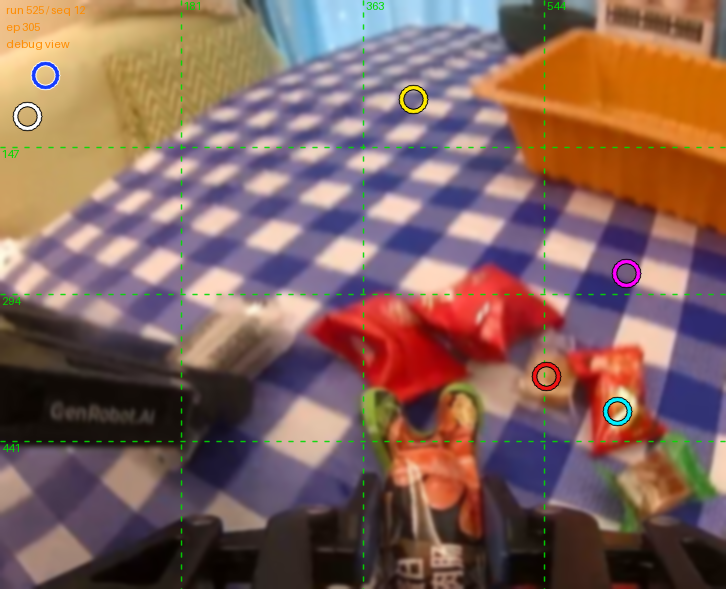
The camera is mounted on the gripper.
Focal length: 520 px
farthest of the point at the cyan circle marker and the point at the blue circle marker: the point at the blue circle marker
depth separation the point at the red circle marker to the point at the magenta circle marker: 5.8 centimetres
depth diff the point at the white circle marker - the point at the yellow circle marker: 56.4 centimetres
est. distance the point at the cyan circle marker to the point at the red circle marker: 3.3 centimetres
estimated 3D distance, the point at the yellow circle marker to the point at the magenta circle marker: 30.6 centimetres
